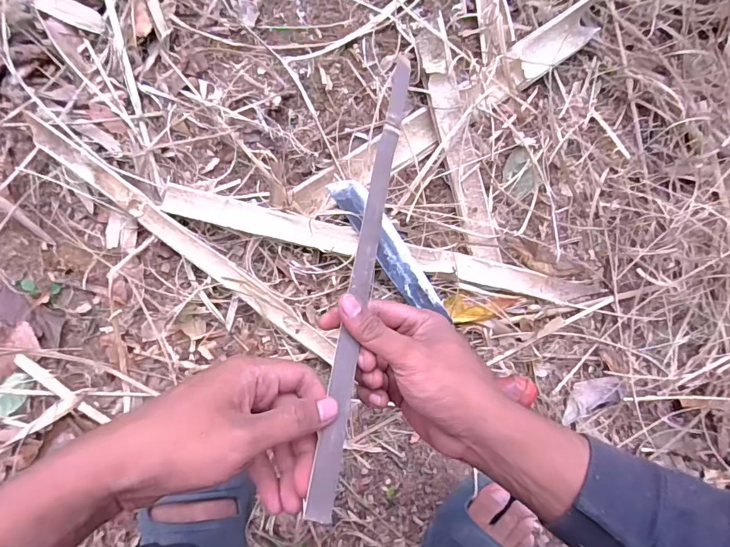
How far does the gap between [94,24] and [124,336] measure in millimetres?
362

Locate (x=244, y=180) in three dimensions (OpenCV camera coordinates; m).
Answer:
(-0.141, -0.110, 0.514)

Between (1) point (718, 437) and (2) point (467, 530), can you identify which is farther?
(1) point (718, 437)

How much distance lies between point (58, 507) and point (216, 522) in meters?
0.257

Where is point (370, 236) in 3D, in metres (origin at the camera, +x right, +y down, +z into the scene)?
(0.005, -0.031, 0.356)

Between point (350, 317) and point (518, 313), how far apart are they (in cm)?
32.5

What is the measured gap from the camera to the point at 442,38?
51.0 centimetres

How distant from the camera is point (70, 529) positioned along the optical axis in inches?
8.36

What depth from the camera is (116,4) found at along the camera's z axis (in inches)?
19.90

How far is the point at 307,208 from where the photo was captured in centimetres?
53.1

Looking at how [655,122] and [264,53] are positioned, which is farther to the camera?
[655,122]

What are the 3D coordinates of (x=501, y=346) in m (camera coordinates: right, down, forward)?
(0.172, 0.092, 0.548)

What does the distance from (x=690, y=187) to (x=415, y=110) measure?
0.375m

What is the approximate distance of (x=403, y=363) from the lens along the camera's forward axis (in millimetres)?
285

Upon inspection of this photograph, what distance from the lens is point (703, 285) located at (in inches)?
21.90

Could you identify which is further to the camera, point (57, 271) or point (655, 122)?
point (655, 122)

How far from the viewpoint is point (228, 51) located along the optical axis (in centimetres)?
51.4

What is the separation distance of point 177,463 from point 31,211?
414 mm

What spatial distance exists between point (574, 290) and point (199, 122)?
508mm

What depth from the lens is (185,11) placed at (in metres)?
0.516

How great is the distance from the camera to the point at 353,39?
0.526 metres
